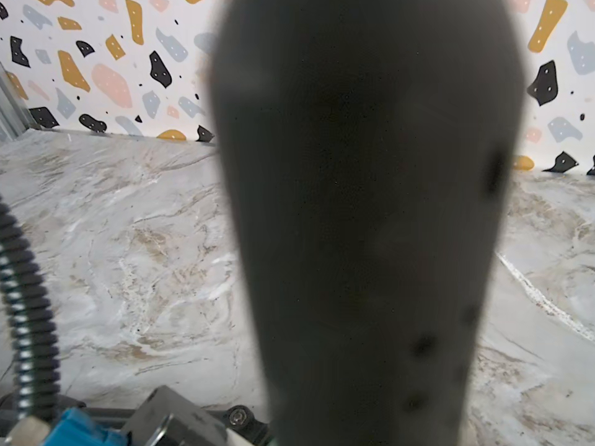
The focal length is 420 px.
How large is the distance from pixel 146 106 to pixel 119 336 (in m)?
0.402

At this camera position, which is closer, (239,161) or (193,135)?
(239,161)

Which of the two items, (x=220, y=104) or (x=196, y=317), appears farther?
(x=196, y=317)

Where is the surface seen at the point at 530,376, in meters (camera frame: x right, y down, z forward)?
(0.164, 0.100, 0.261)

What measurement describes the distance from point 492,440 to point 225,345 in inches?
8.23

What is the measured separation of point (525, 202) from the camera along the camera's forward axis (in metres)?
0.409

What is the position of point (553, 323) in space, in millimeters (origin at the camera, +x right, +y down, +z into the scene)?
(199, 72, 289)

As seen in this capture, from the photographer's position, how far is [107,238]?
1.585ft

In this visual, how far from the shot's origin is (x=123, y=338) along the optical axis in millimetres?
366

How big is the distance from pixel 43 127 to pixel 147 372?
0.603m

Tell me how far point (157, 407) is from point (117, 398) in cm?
23.4

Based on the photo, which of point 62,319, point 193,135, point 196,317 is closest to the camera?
point 196,317

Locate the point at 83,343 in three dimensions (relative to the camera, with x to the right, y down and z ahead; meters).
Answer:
(-0.171, 0.095, 0.370)

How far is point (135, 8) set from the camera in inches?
23.63

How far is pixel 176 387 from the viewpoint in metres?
0.317

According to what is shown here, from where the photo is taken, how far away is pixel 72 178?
604 mm

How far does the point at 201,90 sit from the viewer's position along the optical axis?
0.628 meters

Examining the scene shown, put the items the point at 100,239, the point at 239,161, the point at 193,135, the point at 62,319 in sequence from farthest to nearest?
the point at 193,135, the point at 100,239, the point at 62,319, the point at 239,161

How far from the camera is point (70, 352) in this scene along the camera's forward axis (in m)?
0.364

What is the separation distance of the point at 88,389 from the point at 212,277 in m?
0.126

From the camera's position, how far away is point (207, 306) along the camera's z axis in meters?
0.377

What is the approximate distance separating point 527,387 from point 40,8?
2.399 feet
